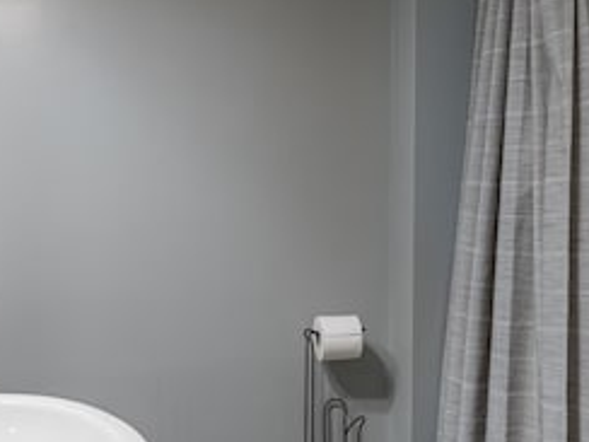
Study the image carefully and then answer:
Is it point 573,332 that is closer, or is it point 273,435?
point 573,332

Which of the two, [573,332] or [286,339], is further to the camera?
[286,339]

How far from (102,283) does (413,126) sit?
3.26 ft

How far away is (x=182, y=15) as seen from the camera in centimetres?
185

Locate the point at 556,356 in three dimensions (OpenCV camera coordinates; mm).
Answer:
(557, 293, 1547)

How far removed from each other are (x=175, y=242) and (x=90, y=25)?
670 millimetres

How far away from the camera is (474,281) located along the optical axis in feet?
5.62

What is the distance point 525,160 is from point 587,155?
135 millimetres

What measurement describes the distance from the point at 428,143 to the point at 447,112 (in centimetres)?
11

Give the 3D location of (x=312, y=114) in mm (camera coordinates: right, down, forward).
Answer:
(41, -324, 1984)

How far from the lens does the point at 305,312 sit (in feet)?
6.52

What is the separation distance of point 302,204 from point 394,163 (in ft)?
1.00

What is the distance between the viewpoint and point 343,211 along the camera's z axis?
2021mm

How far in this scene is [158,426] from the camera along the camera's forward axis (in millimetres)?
1862

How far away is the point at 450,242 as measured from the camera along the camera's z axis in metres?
1.93

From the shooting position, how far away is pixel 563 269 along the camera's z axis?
1548mm

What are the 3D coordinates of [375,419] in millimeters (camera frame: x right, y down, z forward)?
(225, 592, 2043)

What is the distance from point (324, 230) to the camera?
6.58ft

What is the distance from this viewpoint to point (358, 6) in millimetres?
2016

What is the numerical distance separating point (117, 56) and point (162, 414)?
1040mm
